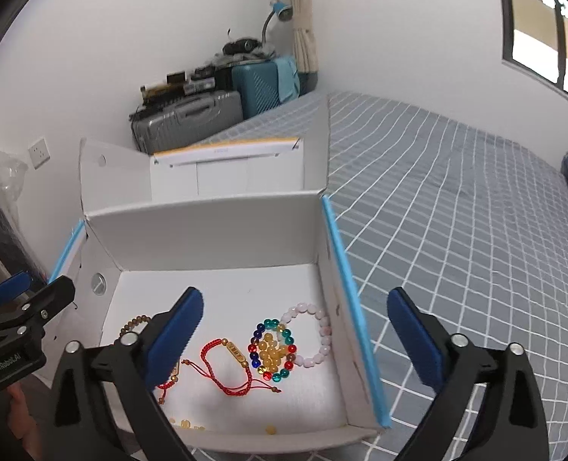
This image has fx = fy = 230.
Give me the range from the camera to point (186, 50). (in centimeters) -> 76.4 centimetres
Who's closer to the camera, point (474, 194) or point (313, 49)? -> Point (474, 194)
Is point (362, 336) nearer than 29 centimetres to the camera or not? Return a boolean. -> True
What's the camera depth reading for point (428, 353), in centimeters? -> 6.3 centimetres
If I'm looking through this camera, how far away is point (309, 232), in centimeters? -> 28.5 centimetres
